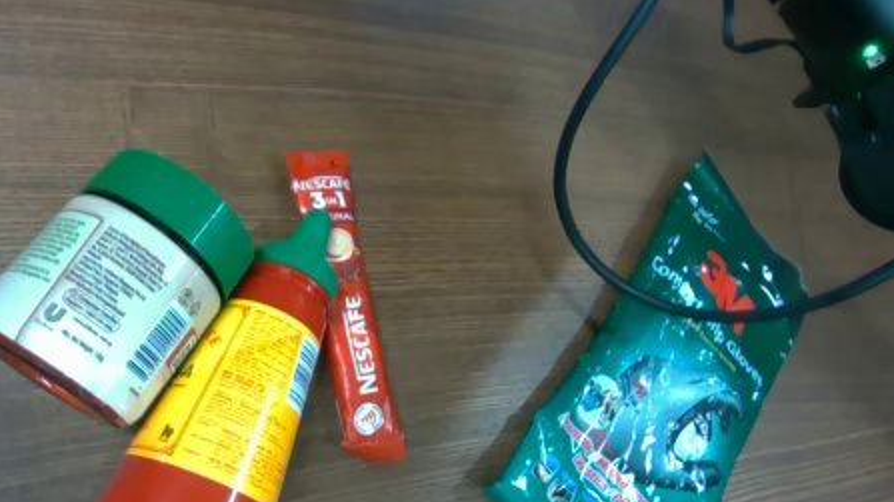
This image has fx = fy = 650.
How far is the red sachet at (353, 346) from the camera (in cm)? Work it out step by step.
True size ≈ 15.0 cm
Opposite edges: (316, 152), (376, 460)
Size in the image = √((376 - 316)² + (460 - 152)²) = 314 px
Depth = focal length · true size / size in the image = 650 · 15.0 / 314 = 31.1 cm
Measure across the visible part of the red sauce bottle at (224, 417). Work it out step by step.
True size ≈ 4.8 cm
Opposite edges: (167, 392), (290, 446)
Size in the image = √((290 - 167)² + (446 - 392)²) = 134 px
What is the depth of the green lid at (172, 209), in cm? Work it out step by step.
True size ≈ 6.1 cm
Opposite edges: (110, 161), (248, 267)
Size in the image = √((248 - 110)² + (267 - 161)²) = 174 px
Depth = focal length · true size / size in the image = 650 · 6.1 / 174 = 22.8 cm
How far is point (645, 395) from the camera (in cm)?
37.1
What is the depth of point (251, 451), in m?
0.228
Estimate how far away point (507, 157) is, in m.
0.380
